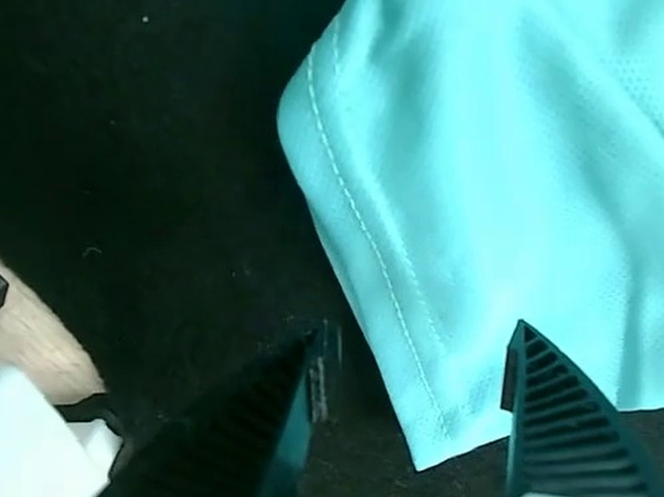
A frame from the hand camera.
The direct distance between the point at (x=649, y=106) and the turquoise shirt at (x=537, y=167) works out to 2.5 cm.
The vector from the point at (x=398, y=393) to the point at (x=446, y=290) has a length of 3.4 cm.
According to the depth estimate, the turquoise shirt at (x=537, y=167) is 13.0 cm from the camera.
